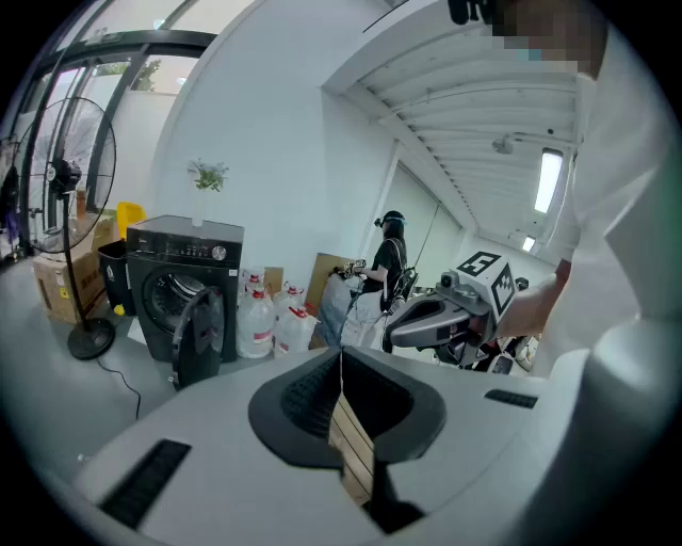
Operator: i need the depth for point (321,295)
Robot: Looks like 1.978m.
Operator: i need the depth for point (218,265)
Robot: Looks like 0.659m.
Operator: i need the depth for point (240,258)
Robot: Looks like 0.711m.
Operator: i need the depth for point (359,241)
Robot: Looks like 2.021m.
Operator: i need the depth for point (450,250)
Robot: Looks like 3.993m.
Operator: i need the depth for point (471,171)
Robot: Looks like 1.838m.
